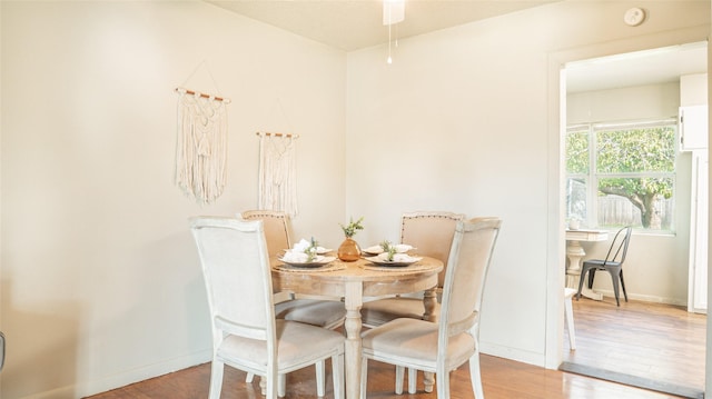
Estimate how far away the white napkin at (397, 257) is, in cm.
227.3
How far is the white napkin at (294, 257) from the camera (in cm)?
217.4
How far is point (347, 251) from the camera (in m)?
2.438
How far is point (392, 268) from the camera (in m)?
2.207
